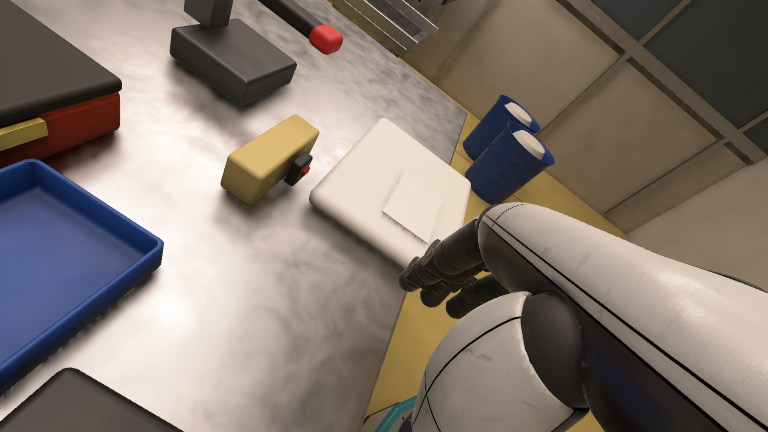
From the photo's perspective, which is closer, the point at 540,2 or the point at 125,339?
the point at 125,339

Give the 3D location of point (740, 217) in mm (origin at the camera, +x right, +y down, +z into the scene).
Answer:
(3284, 14, 2997)

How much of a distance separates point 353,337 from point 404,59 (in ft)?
12.467

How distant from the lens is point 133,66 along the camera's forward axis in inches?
18.67

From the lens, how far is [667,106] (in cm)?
317.1

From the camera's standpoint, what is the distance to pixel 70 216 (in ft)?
1.027

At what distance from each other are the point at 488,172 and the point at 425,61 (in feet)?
5.961

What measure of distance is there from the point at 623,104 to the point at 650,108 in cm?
24.3

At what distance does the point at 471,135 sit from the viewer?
2.979 m

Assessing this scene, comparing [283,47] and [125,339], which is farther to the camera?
[283,47]

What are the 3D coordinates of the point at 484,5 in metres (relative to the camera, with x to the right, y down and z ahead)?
(0.977, -2.047, 3.164)

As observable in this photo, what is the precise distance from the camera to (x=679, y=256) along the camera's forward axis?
3.268 m

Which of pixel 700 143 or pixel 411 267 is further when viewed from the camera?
pixel 700 143

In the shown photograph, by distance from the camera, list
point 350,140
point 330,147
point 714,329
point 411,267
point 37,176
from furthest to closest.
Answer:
1. point 350,140
2. point 330,147
3. point 37,176
4. point 411,267
5. point 714,329

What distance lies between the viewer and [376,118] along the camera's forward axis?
76.1 centimetres

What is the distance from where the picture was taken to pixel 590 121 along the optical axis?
135.75 inches

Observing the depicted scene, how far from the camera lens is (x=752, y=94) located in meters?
2.915

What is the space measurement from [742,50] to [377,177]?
13.183ft

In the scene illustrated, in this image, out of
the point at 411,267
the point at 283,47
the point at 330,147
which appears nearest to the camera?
the point at 411,267

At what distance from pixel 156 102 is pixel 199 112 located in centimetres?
5.3

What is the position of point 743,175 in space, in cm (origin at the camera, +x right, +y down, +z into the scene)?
(355.4, -40.0, 321.6)

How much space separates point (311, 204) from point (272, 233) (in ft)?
0.255

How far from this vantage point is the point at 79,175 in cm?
34.5
